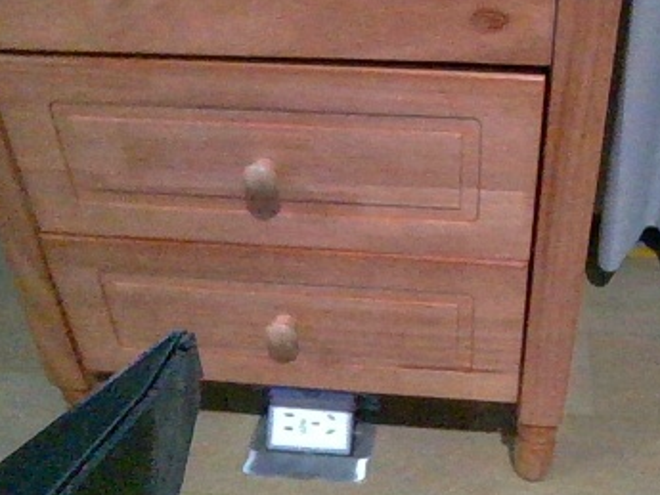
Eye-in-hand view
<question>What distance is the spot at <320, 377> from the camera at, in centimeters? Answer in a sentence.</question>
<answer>The camera sees the spot at <320, 377> at a depth of 65.8 centimeters.</answer>
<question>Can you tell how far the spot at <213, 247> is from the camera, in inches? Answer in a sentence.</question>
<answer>Looking through the camera, the spot at <213, 247> is about 23.4 inches away.</answer>
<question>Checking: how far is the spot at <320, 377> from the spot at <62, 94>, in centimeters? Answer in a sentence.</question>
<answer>In the real scene, the spot at <320, 377> and the spot at <62, 94> are separated by 29.9 centimeters, point to point.</answer>
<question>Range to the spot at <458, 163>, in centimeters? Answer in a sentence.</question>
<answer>From the lens, the spot at <458, 163> is about 50.2 centimeters away.</answer>
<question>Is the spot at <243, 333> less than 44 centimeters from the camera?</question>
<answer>No</answer>
